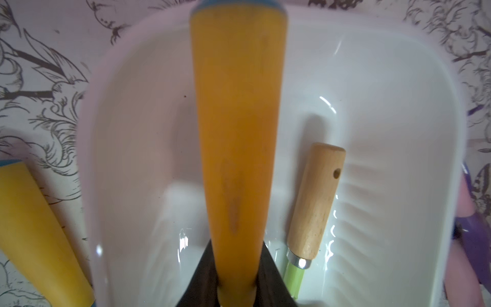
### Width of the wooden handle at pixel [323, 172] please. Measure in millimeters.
22 mm

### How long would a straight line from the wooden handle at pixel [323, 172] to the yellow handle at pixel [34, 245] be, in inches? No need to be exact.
7 in

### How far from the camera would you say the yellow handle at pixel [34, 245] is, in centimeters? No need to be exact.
10 cm

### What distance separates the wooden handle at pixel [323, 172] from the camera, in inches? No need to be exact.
4 in

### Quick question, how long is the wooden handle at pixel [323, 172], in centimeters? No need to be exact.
8 cm

